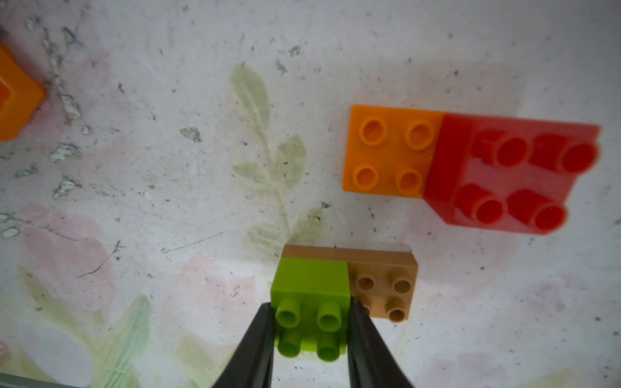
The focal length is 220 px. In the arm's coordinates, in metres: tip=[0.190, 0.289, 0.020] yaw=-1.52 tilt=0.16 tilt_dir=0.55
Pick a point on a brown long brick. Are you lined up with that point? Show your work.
Brown long brick: pixel (382, 282)
Going straight down, the gripper lands at: (308, 313)
Offset right in the image: about 0.033 m
Offset up in the image: about 0.007 m
Image right, in the arm's axes = (cos(yaw), sin(yaw)) = (cos(-1.52), sin(-1.52)) = (0.051, -0.999)
Image up, in the arm's axes = (-sin(yaw), cos(yaw)) = (0.999, 0.051)
Move = offset right * image right + offset up * image up = 0.033 * (0.051, -0.999) + 0.007 * (0.999, 0.051) = (0.009, -0.033) m
Target = tip + move = (0.190, 0.289) + (0.009, -0.033) = (0.199, 0.256) m
Length of the move = sqrt(0.009^2 + (-0.033)^2) = 0.034 m
Lined up (within 0.02 m)? 0.034 >= 0.02, so no
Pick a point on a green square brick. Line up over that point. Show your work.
Green square brick: pixel (313, 285)
Going straight down, the gripper lands at: (308, 313)
Offset right in the image: about 0.001 m
Offset up in the image: about 0.016 m
Image right, in the arm's axes = (cos(yaw), sin(yaw)) = (cos(-1.52), sin(-1.52)) = (0.051, -0.999)
Image up, in the arm's axes = (-sin(yaw), cos(yaw)) = (0.999, 0.051)
Move = offset right * image right + offset up * image up = 0.001 * (0.051, -0.999) + 0.016 * (0.999, 0.051) = (0.016, 0.000) m
Target = tip + move = (0.190, 0.289) + (0.016, 0.000) = (0.206, 0.289) m
Length of the move = sqrt(0.016^2 + 0.000^2) = 0.016 m
Lined up already (within 0.02 m)? 0.016 < 0.02, so yes
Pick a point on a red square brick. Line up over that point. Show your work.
Red square brick: pixel (511, 175)
Going straight down, the gripper lands at: (308, 313)
Offset right in the image: about 0.057 m
Offset up in the image: about 0.063 m
Image right, in the arm's axes = (cos(yaw), sin(yaw)) = (cos(-1.52), sin(-1.52)) = (0.051, -0.999)
Image up, in the arm's axes = (-sin(yaw), cos(yaw)) = (0.999, 0.051)
Move = offset right * image right + offset up * image up = 0.057 * (0.051, -0.999) + 0.063 * (0.999, 0.051) = (0.066, -0.054) m
Target = tip + move = (0.190, 0.289) + (0.066, -0.054) = (0.256, 0.235) m
Length of the move = sqrt(0.066^2 + (-0.054)^2) = 0.085 m
Lined up already (within 0.02 m)? 0.085 >= 0.02, so no
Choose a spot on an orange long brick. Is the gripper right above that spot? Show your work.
Orange long brick: pixel (389, 151)
Going straight down, the gripper lands at: (308, 313)
Offset right in the image: about 0.028 m
Offset up in the image: about 0.066 m
Image right, in the arm's axes = (cos(yaw), sin(yaw)) = (cos(-1.52), sin(-1.52)) = (0.051, -0.999)
Image up, in the arm's axes = (-sin(yaw), cos(yaw)) = (0.999, 0.051)
Move = offset right * image right + offset up * image up = 0.028 * (0.051, -0.999) + 0.066 * (0.999, 0.051) = (0.067, -0.025) m
Target = tip + move = (0.190, 0.289) + (0.067, -0.025) = (0.257, 0.264) m
Length of the move = sqrt(0.067^2 + (-0.025)^2) = 0.072 m
Lined up (within 0.02 m)? 0.072 >= 0.02, so no
